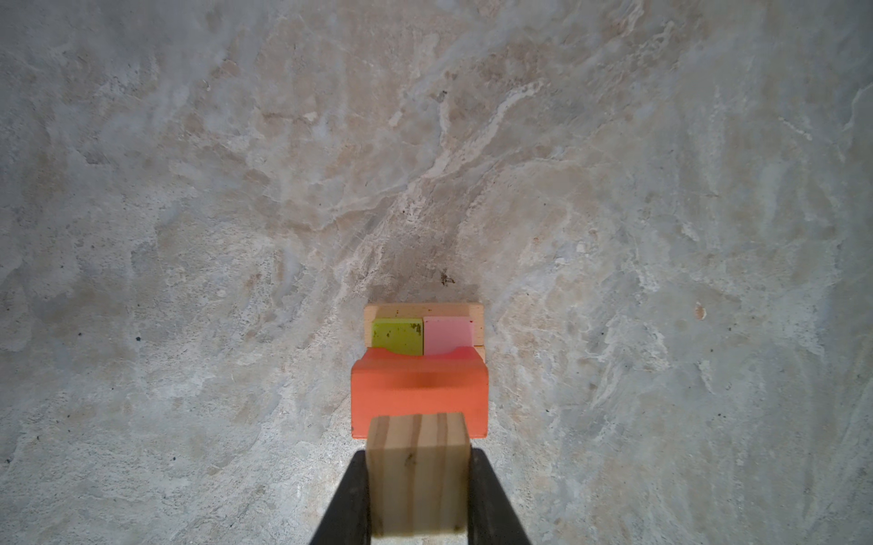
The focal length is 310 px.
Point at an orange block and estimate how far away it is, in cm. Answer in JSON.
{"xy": [401, 384], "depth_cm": 13.4}
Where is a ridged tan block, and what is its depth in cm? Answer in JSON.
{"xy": [416, 445], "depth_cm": 8.7}
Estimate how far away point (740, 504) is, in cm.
21.9
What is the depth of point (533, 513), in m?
0.22
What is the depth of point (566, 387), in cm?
21.1
